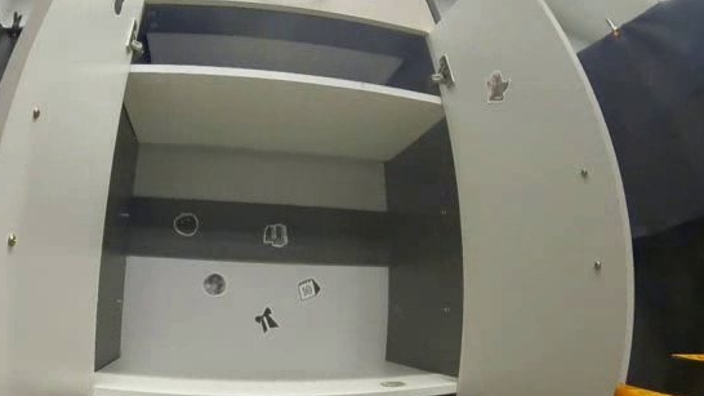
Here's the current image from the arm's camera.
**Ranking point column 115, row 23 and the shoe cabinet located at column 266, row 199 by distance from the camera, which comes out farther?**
the shoe cabinet located at column 266, row 199

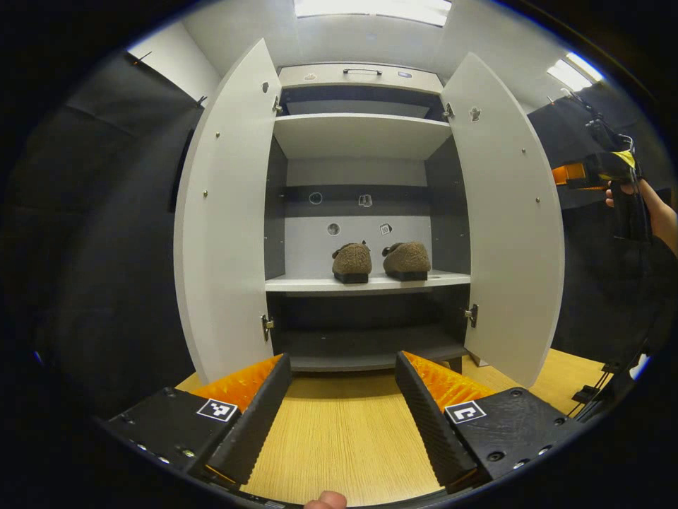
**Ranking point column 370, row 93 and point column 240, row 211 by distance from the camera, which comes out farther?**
point column 370, row 93

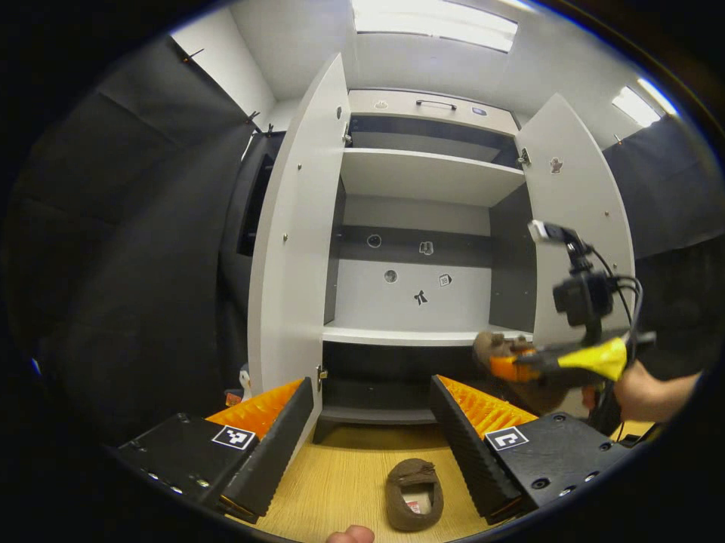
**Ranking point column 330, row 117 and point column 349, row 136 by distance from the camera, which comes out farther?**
point column 349, row 136

